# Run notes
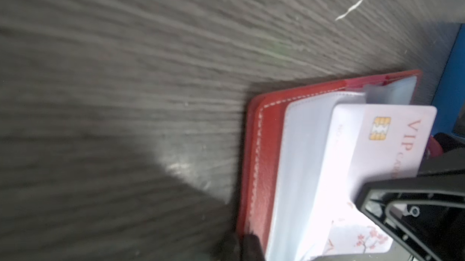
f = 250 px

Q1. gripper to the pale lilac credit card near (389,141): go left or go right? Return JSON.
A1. {"result": "right"}

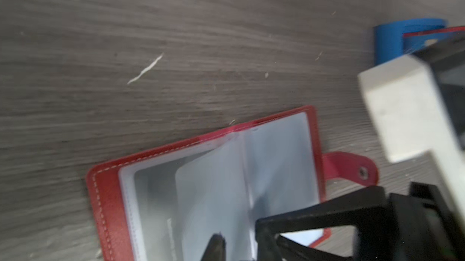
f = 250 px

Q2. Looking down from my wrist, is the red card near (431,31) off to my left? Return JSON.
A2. {"result": false}

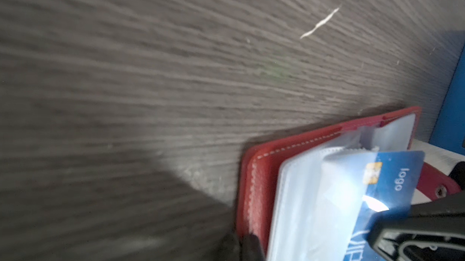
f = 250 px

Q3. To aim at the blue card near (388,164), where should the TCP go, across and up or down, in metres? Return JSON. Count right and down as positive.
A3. {"right_m": 0.070, "down_m": -0.016}

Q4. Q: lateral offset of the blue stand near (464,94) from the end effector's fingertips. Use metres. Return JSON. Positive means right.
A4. {"right_m": 0.207}

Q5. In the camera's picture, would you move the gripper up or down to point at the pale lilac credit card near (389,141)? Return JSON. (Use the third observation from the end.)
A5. {"result": "up"}

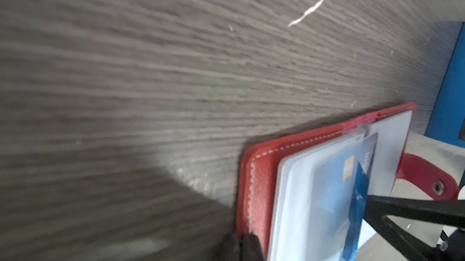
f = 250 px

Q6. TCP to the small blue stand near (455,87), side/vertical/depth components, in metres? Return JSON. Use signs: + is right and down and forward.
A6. {"right_m": 0.201, "down_m": -0.003, "forward_m": 0.149}

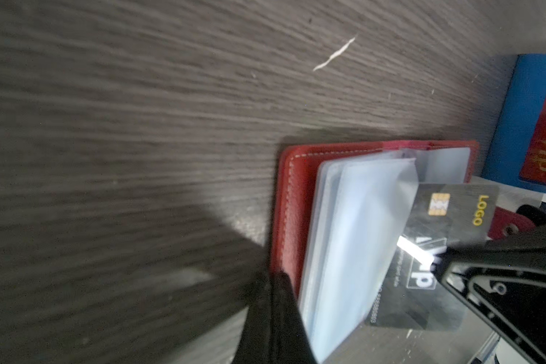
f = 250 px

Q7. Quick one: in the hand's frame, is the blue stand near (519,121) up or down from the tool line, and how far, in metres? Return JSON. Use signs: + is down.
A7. {"down_m": -0.017}

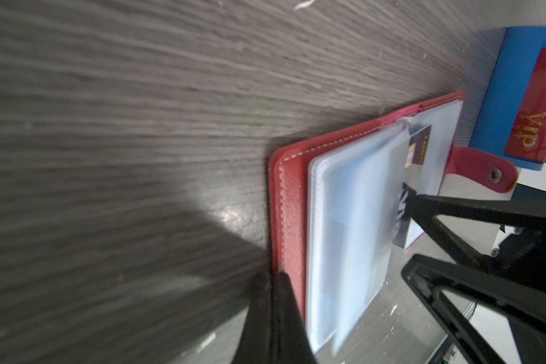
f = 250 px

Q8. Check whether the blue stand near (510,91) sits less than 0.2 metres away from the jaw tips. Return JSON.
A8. {"result": false}

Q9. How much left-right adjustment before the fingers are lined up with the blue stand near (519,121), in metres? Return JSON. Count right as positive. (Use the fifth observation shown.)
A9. {"right_m": 0.214}

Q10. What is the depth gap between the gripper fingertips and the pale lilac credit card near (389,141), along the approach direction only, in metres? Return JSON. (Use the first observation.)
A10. {"result_m": 0.037}

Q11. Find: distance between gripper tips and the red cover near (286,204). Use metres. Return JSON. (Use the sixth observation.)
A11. {"result_m": 0.037}

